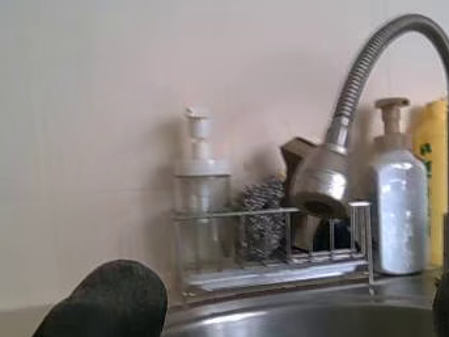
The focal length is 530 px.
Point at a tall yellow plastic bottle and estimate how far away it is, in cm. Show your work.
Position in the image: (431, 122)
Opposite edges: (430, 102), (430, 262)
Size in pixels = 262 − 102 = 160 px
Actual size ≈ 17.7 cm
Distance = focal length × actual size / size in pixels = 530 × 17.7 / 160 = 58.6 cm
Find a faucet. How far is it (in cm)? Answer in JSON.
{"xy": [321, 181], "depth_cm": 33.3}
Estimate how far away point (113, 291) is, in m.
0.086
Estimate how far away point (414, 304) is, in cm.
48.4
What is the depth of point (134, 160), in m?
0.538
